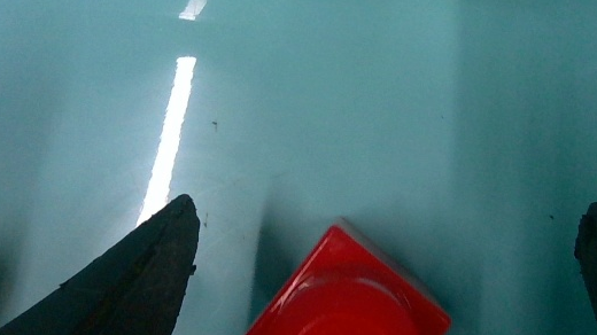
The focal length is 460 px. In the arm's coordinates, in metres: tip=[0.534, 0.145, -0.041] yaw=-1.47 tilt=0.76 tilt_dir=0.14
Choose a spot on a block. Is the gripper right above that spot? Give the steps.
Block: pixel (347, 320)
Spot straight below the gripper: (378, 215)
Gap right in the picture ~ -0.007 m
Gap up in the picture ~ -0.016 m
Picture right, in the arm's axes = (cos(yaw), sin(yaw)) = (cos(-1.47), sin(-1.47)) = (0.101, -0.995)
Picture up, in the arm's axes = (-sin(yaw), cos(yaw)) = (0.995, 0.101)
Move = gap right * picture right + gap up * picture up = -0.007 * (0.101, -0.995) + (-0.016) * (0.995, 0.101) = (-0.017, 0.005) m
Goal = tip + move = (0.534, 0.145) + (-0.017, 0.005) = (0.517, 0.150) m
Length of the move = sqrt((-0.017)**2 + 0.005**2) = 0.018 m
Lined up (within 0.02 m)? 0.018 < 0.02, so yes
